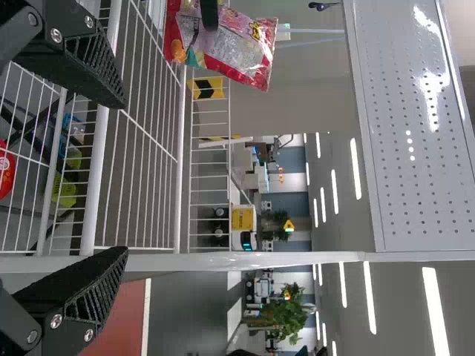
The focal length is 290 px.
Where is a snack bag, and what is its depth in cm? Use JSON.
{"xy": [238, 51], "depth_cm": 54.2}
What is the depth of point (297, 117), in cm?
215.4
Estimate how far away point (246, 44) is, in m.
0.544
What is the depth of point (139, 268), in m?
0.261
